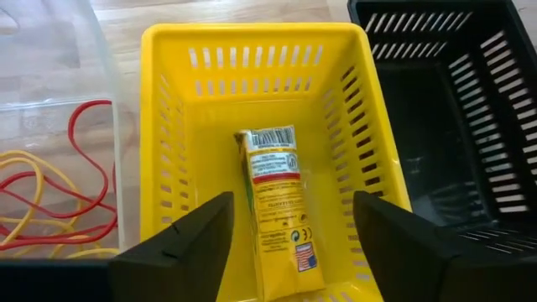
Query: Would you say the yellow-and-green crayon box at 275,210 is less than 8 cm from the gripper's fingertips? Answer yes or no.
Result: Yes.
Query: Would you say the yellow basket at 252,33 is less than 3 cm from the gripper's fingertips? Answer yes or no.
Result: No.
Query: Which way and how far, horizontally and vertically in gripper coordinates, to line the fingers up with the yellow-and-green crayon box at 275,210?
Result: Left by 0.8 cm; down by 2.4 cm.
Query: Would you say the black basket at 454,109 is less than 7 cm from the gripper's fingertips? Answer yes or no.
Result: No.
